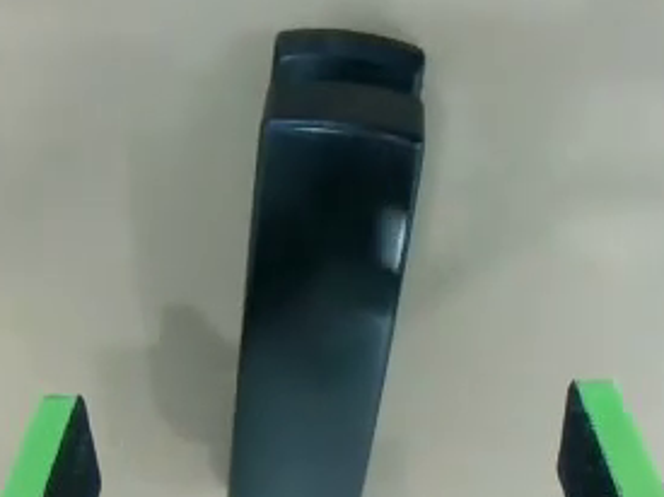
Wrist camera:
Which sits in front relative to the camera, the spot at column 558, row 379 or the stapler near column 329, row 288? the stapler near column 329, row 288
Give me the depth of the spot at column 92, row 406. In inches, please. 8.5 in
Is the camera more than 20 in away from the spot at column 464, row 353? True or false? false
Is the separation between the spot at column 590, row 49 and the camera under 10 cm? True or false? false
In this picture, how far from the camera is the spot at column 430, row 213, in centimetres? 19.9 cm
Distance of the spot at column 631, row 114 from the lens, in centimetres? 19.1 cm
